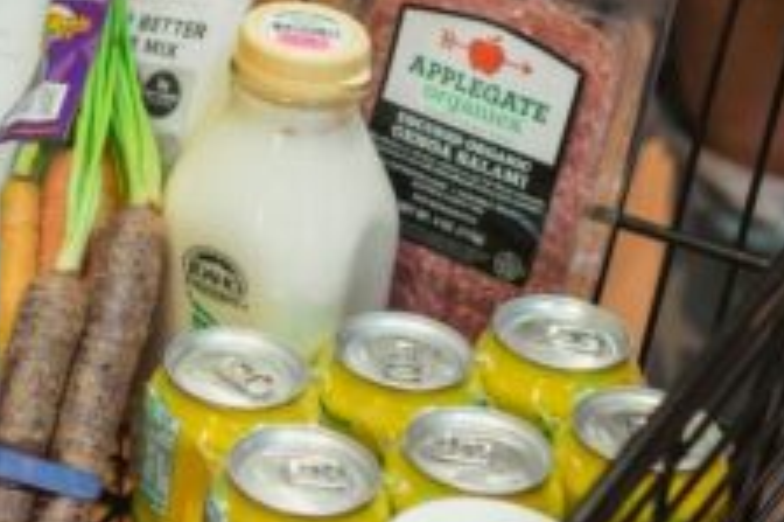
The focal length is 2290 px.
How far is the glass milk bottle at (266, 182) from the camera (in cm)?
109.9
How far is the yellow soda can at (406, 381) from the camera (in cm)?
105.1
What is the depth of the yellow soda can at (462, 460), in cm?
99.0
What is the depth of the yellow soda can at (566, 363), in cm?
107.6
